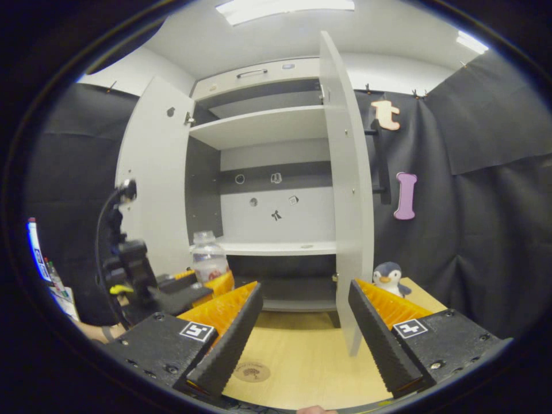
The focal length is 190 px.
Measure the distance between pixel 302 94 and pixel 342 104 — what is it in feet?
1.415

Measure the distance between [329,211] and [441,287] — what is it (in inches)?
42.44

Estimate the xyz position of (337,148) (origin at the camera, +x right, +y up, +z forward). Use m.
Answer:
(0.116, 0.131, 0.329)

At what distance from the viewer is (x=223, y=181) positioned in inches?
32.17

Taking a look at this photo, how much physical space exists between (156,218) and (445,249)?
1430 millimetres

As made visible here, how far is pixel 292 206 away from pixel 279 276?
14.43 inches

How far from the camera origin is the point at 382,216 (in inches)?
35.14

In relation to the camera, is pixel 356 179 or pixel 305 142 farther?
pixel 305 142

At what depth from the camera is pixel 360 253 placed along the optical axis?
0.678ft

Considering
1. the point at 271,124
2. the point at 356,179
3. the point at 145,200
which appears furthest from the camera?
the point at 271,124

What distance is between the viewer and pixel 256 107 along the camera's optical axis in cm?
65.3

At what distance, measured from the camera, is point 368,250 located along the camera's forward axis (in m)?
0.192

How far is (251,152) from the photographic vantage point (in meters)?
0.779

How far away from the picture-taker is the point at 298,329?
1.688 feet

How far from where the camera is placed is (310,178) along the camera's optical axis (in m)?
0.719

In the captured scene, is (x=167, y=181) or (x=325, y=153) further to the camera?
(x=325, y=153)

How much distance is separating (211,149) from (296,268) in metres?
0.696

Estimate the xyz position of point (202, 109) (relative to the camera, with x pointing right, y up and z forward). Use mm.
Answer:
(-303, 432, 590)

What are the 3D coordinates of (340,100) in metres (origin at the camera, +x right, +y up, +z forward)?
(0.097, 0.197, 0.239)

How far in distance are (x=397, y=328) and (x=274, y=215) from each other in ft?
2.335

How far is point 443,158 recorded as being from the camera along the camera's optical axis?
0.719 metres

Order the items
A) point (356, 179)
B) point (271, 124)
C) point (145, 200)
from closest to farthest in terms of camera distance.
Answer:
point (356, 179) → point (145, 200) → point (271, 124)

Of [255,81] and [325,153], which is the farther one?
[325,153]
